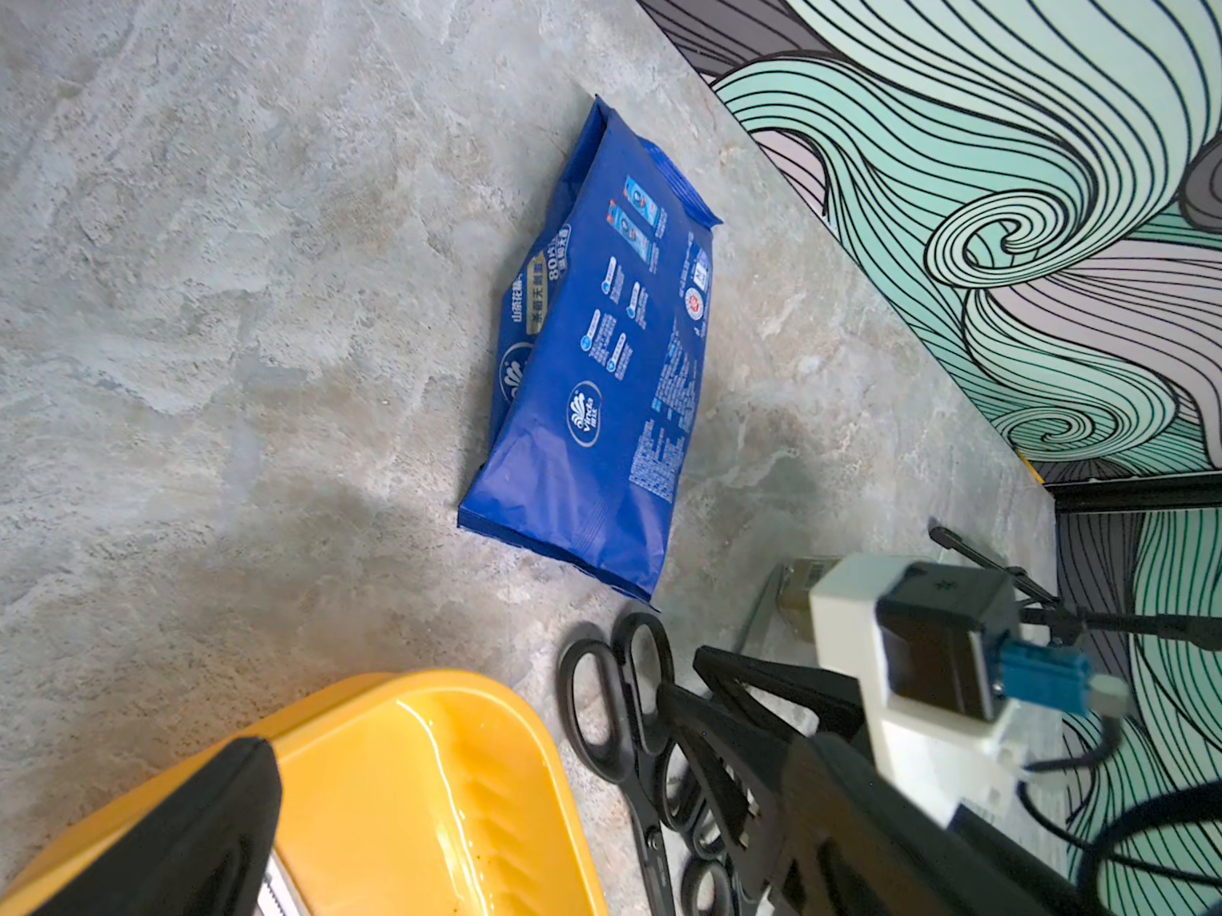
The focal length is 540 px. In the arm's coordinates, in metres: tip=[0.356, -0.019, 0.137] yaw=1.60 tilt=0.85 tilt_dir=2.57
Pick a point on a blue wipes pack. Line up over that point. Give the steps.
Blue wipes pack: pixel (604, 307)
Where the gripper would land: (343, 664)
Error right in the image: about 0.095 m
Error up in the image: about 0.142 m
Image right, in the arm's axes = (cos(yaw), sin(yaw)) = (cos(1.60), sin(1.60)) = (-0.029, 1.000)
Image up, in the arm's axes = (-sin(yaw), cos(yaw)) = (-1.000, -0.029)
Move = error right * image right + error up * image up = 0.095 * (-0.029, 1.000) + 0.142 * (-1.000, -0.029) = (-0.145, 0.091) m
Goal = tip + move = (0.356, -0.019) + (-0.145, 0.091) = (0.211, 0.072) m
Length of the move = sqrt((-0.145)^2 + 0.091^2) = 0.171 m
Already lined up (within 0.02 m)? 0.171 >= 0.02, so no
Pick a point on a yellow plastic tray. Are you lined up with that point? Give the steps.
Yellow plastic tray: pixel (428, 827)
Where the gripper would land: (343, 664)
Error right in the image: about 0.037 m
Error up in the image: about -0.060 m
Image right, in the arm's axes = (cos(yaw), sin(yaw)) = (cos(1.60), sin(1.60)) = (-0.029, 1.000)
Image up, in the arm's axes = (-sin(yaw), cos(yaw)) = (-1.000, -0.029)
Move = error right * image right + error up * image up = 0.037 * (-0.029, 1.000) + (-0.060) * (-1.000, -0.029) = (0.059, 0.039) m
Goal = tip + move = (0.356, -0.019) + (0.059, 0.039) = (0.415, 0.020) m
Length of the move = sqrt(0.059^2 + 0.039^2) = 0.071 m
Lined up (within 0.02 m)? 0.071 >= 0.02, so no
